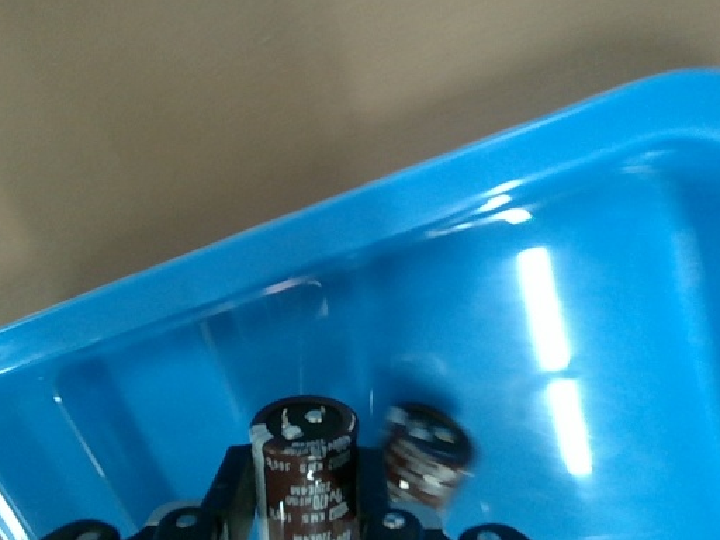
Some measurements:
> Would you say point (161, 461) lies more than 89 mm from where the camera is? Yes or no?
Yes
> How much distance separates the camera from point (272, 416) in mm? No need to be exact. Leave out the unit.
150
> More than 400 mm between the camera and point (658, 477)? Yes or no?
No
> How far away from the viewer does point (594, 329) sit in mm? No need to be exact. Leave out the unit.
170
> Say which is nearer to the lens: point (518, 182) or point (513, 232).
point (518, 182)
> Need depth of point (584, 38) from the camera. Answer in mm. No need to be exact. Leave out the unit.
151
